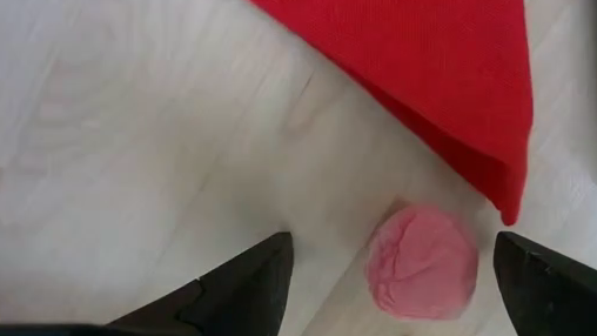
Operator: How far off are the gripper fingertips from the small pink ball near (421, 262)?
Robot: Something like 18 millimetres.
